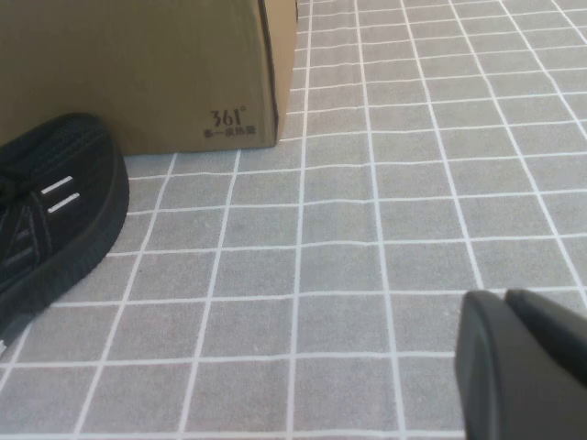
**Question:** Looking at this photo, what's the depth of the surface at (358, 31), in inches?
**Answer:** 21 inches.

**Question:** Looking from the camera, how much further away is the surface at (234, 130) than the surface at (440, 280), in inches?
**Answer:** 4 inches.

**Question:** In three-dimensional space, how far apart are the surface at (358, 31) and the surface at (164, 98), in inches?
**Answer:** 10 inches.

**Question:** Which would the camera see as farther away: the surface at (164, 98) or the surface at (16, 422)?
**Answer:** The surface at (164, 98).

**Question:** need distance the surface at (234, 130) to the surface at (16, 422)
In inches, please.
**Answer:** 9 inches.

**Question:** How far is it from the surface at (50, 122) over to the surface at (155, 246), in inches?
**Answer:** 5 inches.

